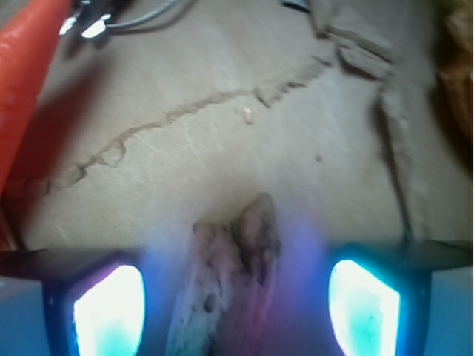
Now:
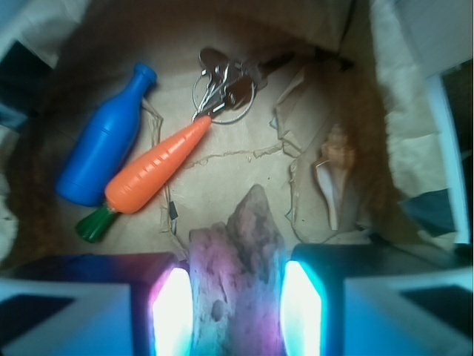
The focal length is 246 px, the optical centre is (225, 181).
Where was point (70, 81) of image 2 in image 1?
out of view
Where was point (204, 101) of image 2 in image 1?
out of view
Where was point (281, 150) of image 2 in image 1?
[334, 66]
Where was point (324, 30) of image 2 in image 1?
out of view
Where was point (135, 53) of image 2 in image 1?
out of view
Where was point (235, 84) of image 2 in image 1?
out of view
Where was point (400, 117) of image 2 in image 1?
out of view
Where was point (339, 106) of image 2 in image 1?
out of view
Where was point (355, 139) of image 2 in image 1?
out of view
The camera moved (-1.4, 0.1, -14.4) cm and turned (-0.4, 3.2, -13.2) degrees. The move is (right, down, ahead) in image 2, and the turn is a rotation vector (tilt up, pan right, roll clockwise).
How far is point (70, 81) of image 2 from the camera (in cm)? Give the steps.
Match in image 1: out of view, so can't triangulate
Depth by eye: about 17.9 cm
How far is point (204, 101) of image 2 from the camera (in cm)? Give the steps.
Match in image 1: out of view, so can't triangulate
Depth by eye: about 20.4 cm
